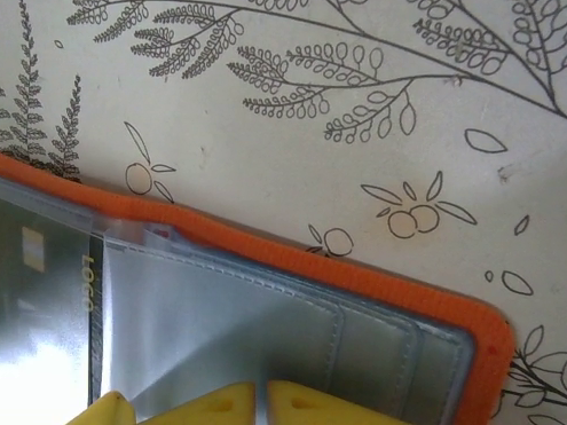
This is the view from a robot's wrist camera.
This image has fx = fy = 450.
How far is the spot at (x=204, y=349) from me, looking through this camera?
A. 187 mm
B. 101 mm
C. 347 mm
B.

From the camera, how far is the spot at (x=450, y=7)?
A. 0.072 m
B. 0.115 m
A.

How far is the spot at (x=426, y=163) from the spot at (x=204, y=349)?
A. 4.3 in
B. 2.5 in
B.

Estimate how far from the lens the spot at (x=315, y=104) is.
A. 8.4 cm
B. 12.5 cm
A.

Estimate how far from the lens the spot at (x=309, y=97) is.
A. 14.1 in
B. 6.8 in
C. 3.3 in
C.

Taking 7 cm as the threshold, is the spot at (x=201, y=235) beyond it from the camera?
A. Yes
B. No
A.

